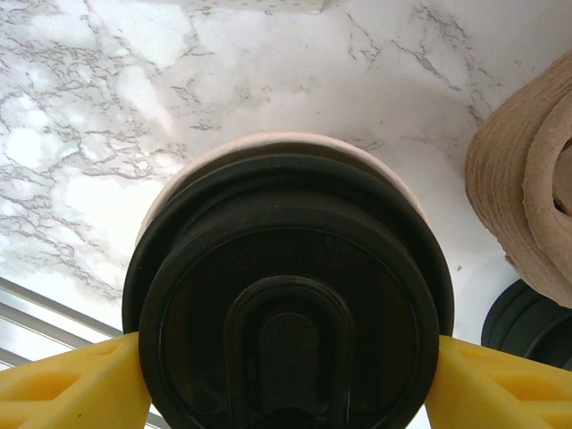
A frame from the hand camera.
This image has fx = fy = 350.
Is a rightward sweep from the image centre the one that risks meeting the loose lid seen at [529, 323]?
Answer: yes
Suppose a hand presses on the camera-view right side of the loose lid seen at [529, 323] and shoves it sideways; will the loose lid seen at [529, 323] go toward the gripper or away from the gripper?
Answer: toward the gripper
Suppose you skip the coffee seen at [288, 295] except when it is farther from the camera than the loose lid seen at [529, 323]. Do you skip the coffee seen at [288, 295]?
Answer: yes
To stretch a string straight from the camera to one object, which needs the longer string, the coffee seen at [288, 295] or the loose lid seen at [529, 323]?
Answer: the loose lid
